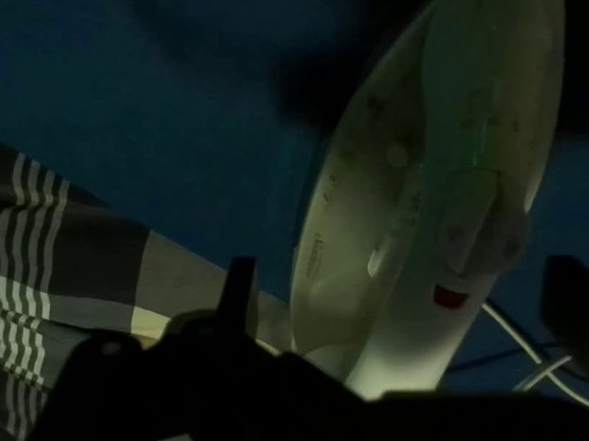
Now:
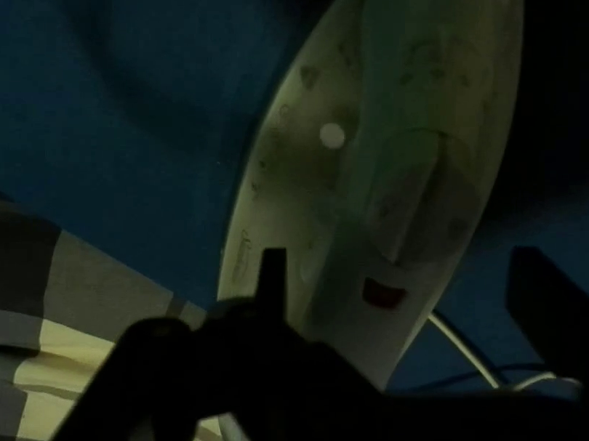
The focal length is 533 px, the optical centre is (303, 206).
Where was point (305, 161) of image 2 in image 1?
[375, 181]
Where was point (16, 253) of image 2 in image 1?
[112, 252]
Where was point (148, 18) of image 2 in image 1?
[230, 52]
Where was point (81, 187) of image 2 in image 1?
[169, 195]
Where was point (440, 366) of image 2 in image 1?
[490, 343]
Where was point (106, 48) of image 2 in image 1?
[193, 78]
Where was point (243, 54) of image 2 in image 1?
[313, 81]
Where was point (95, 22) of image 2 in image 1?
[184, 58]
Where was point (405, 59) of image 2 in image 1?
[466, 110]
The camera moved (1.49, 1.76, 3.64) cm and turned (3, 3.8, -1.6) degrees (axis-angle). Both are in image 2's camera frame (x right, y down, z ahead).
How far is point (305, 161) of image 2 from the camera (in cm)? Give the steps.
In image 1: (375, 181)
Lens distortion: small
Corrected for the turn = (375, 181) rotated by (-3, -3.8, 1.6) degrees = (339, 211)
Shift in y = 211 − 161 = 50 px
Pixels from centre = 211 − 206 = 5 px
Depth = (focal length × move down − pixels from centre × move ahead) / shift = (533 × 1.76 − 5 × 3.64) / 50 = (938.08 − 18.2) / 50 = 919.88 / 50 = 18.4 cm
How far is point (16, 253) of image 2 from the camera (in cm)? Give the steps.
In image 1: (112, 252)
Lens distortion: small
Corrected for the turn = (112, 252) rotated by (-3, -3.8, 1.6) degrees = (68, 276)
Shift in x = 68 − 16 = 52 px
Pixels from centre = 68 − 303 = -235 px
Depth = (focal length × move right − pixels from centre × move ahead) / shift = (533 × 1.49 − (-235) × 3.64) / 52 = (794.17 − (-855.4)) / 52 = 1649.57 / 52 = 31.7 cm
